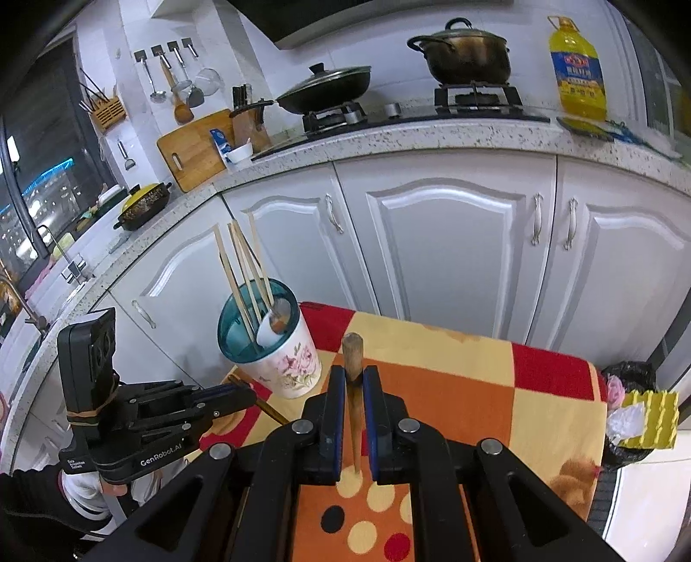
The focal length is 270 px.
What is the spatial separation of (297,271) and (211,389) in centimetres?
70.0

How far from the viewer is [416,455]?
0.223 ft

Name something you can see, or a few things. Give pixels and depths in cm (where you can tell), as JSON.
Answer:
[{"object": "cup", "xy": [285, 368], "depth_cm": 31.8}, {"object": "pot", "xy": [462, 52]}, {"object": "wooden handle", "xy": [352, 350], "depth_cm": 11.8}, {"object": "wok", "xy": [328, 87], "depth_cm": 55.3}, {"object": "oil bottle", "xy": [577, 69]}, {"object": "black bin", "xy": [626, 376]}]

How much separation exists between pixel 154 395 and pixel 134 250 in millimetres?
572

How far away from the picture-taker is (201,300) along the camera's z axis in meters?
0.762

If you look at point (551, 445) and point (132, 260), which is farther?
point (132, 260)

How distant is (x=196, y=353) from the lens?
76.4 cm

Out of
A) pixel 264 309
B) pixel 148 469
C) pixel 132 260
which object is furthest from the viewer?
pixel 132 260

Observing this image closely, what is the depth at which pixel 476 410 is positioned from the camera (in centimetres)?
28.0

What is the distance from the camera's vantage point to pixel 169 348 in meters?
0.679

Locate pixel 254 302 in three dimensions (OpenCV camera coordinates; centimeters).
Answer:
(-13.2, -0.6, 35.6)

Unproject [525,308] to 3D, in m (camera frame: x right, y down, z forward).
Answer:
(0.422, 0.005, 0.535)

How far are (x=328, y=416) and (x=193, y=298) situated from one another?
0.809 meters

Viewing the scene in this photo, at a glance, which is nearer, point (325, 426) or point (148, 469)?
point (325, 426)

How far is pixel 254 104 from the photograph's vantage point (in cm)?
68.5

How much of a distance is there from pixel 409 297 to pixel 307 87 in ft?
2.178

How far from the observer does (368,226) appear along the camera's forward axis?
598 millimetres

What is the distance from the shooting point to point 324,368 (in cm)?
40.0
